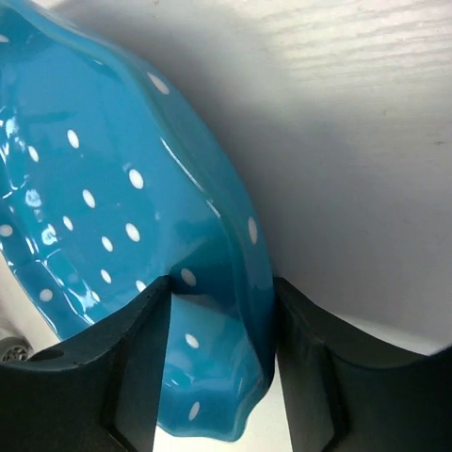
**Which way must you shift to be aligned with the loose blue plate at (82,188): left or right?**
left

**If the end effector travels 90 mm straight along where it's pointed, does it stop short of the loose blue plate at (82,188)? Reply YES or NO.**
NO

